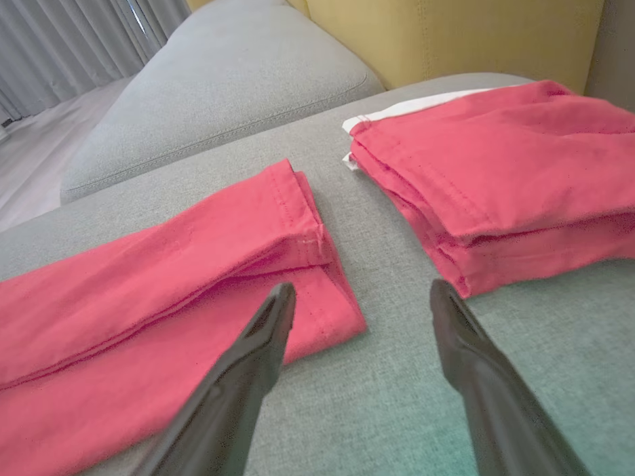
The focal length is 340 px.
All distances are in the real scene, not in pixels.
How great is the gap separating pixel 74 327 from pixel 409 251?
0.172 m

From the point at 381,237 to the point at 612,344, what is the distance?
0.375 ft

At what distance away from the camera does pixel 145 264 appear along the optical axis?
19.6 cm

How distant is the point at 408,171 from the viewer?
0.160 m

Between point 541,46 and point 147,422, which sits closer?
point 147,422

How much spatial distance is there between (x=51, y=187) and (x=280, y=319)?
1.945 m

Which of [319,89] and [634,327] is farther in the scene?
[319,89]

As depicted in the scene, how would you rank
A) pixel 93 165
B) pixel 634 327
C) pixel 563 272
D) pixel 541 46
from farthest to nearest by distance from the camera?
pixel 93 165
pixel 541 46
pixel 563 272
pixel 634 327

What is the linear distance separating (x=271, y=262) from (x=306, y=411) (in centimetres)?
7.0

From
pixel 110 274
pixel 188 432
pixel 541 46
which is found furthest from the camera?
pixel 541 46

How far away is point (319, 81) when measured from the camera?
52.6 cm

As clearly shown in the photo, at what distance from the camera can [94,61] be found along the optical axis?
10.294 feet

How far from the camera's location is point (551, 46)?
0.452 meters

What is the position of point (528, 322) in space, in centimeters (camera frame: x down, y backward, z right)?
(3.5, -12.7, 8.8)

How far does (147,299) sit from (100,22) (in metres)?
3.726

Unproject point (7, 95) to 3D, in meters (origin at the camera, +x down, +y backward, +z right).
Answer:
(-1.232, -3.163, -2.671)

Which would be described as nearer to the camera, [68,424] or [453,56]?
[68,424]

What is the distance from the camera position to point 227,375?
7.3cm

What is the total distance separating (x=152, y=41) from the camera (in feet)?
10.182

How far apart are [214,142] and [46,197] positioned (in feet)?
4.689

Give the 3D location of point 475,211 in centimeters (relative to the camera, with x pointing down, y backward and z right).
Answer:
(-1.1, -13.3, 6.5)

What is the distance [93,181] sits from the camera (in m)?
0.525

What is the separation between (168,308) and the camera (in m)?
0.167
